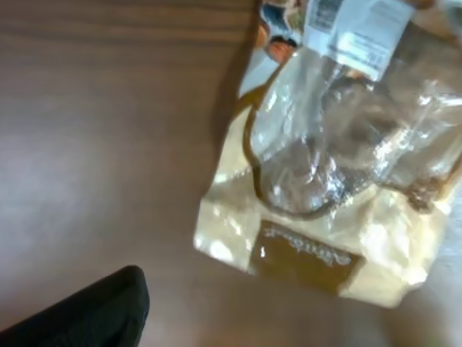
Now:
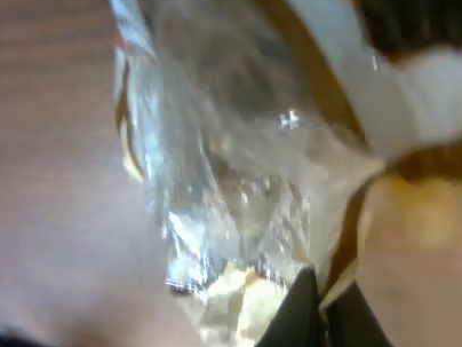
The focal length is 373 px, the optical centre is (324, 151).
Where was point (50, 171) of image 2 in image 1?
[93, 143]
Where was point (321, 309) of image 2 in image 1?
on the gripper
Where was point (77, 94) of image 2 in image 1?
[180, 72]
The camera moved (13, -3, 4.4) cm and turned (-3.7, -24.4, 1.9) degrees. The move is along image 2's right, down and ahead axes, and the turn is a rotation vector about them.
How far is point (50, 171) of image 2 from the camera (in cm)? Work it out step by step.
In image 1: (93, 143)
Lens distortion: small
With the camera's turn undone = (93, 143) rotated by (3.7, 24.4, -1.9) degrees = (275, 126)
Disparity in x = 275 - 50 = 225 px
Pixels from centre = 275 - 324 = -49 px
Depth = (focal length × move right - pixels from centre × move ahead) / disparity = (373 × 13 - (-49) × 4.4) / 225 = (4849 - (-215.6)) / 225 = 5064.6 / 225 = 22.5 cm
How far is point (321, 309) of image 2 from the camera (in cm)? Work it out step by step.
In image 1: it moves with the camera, so can't triangulate
Depth ≈ 7.4 cm
